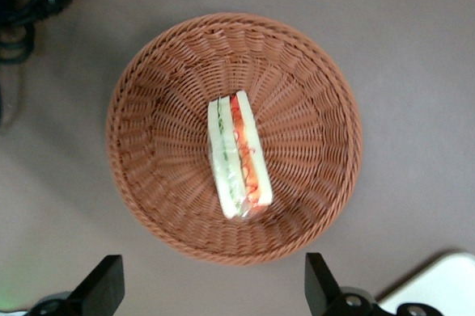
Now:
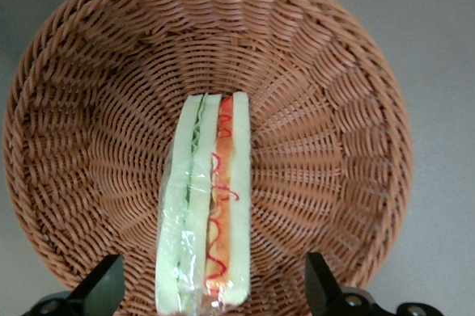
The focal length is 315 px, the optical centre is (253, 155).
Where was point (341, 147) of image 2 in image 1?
[314, 109]
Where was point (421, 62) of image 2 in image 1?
[351, 39]
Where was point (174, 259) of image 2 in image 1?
[228, 190]
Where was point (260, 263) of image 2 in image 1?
[284, 201]
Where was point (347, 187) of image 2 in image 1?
[326, 133]
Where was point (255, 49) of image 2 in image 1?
[242, 62]
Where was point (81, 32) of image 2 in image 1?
[138, 82]
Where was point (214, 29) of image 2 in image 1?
[213, 57]
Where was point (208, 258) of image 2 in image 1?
[246, 185]
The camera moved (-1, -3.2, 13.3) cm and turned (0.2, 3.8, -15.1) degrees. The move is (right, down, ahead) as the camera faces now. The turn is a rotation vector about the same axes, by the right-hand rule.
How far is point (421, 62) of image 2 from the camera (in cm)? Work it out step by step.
Same point in image 1: (351, 39)
Lens distortion: small
Without the rotation = (351, 39) rotated by (-0.2, -3.8, 15.1) degrees = (355, 69)
Disparity in x = 355 − 421 = -66 px
Pixels from centre = 355 − 253 = 102 px
Depth = (focal length × move right − pixels from centre × move ahead) / disparity = (315 × (-1) − 102 × 13.3) / (-66) = (-315 − 1356.6) / (-66) = -1671.6 / (-66) = 25.3 cm
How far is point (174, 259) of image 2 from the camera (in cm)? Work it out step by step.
Same point in image 1: (228, 190)
Lens distortion: small
Without the rotation = (228, 190) rotated by (-0.2, -3.8, 15.1) degrees = (199, 181)
Disparity in y = 181 − 259 = -78 px
Pixels from centre = 181 − 155 = 26 px
Depth = (focal length × move down − pixels from centre × move ahead) / disparity = (315 × (-3.2) − 26 × 13.3) / (-78) = (-1008 − 345.8) / (-78) = -1353.8 / (-78) = 17.4 cm
